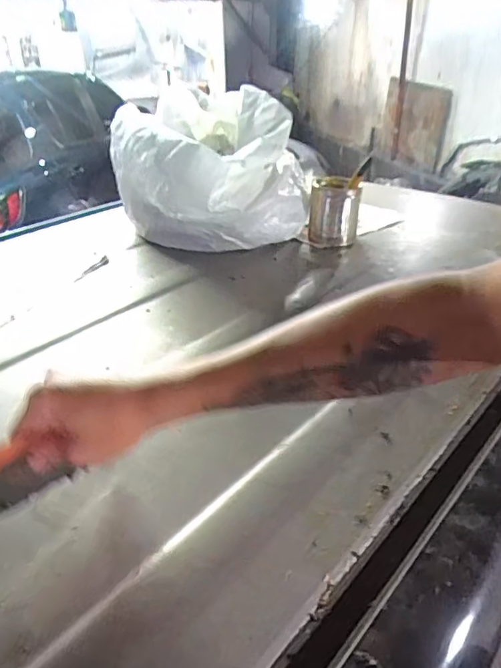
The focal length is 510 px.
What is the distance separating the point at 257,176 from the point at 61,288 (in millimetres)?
367

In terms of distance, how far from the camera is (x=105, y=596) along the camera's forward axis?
1.306 feet

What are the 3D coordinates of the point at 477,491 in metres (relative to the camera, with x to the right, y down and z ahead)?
(0.224, 0.155, 0.504)

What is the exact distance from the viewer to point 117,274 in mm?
869

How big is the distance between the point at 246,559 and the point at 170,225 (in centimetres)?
61.0

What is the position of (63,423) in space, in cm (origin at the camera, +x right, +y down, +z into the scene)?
(-13.3, 6.4, 36.5)

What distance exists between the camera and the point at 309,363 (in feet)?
1.18

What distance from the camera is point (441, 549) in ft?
1.47

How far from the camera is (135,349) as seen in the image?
2.222 ft

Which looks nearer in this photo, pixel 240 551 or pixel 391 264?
pixel 240 551

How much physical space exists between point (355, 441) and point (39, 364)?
393 millimetres

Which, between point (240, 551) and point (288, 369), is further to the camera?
point (240, 551)

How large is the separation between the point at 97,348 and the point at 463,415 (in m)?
0.46

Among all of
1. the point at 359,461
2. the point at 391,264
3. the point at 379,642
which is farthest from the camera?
the point at 391,264

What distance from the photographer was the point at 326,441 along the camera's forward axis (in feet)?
1.79

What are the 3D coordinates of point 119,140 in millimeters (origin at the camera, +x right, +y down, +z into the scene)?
(-232, -344, 910)

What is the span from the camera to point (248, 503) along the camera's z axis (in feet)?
1.55

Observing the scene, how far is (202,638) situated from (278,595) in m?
0.07

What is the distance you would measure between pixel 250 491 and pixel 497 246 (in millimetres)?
820

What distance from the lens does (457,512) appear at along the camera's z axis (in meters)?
0.48

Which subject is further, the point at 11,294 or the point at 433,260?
the point at 433,260

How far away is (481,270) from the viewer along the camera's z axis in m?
0.35

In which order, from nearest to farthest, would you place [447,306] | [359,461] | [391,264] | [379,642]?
[447,306], [379,642], [359,461], [391,264]
